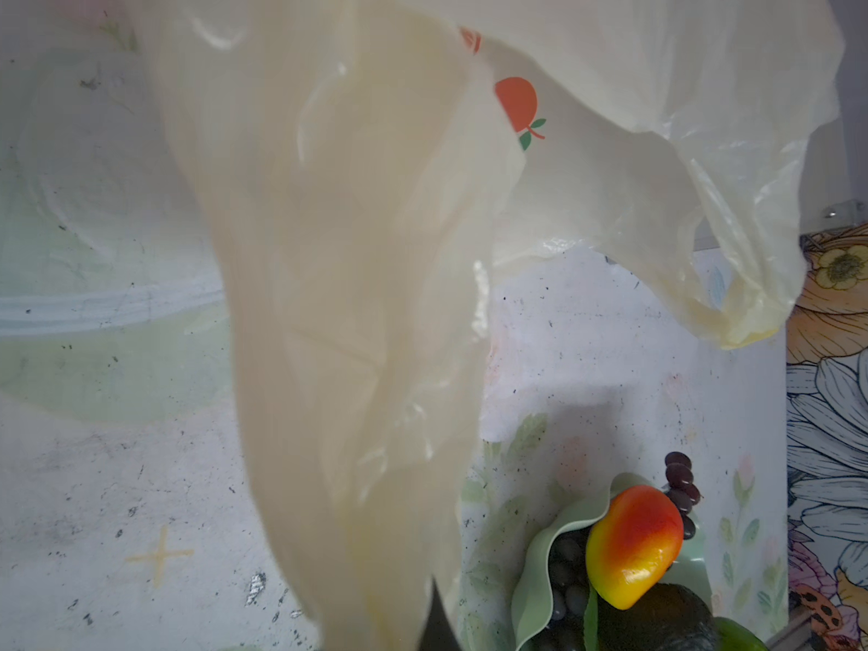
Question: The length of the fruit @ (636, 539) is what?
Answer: approx. 3.1 in

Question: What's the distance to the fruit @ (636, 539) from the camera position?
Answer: approx. 9.9 in

